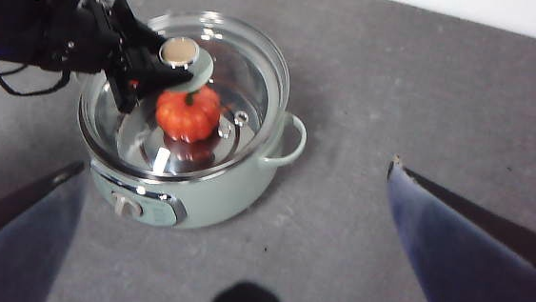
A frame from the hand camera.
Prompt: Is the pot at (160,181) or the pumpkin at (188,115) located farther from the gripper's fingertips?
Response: the pumpkin

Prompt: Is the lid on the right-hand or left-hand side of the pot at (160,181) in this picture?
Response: right

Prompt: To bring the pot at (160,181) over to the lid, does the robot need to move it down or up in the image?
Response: up

